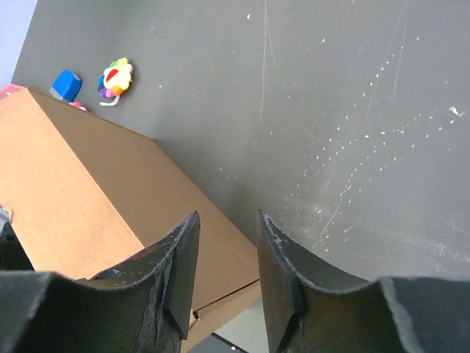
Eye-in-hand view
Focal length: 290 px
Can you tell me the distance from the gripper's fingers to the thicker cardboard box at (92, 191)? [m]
0.111 metres

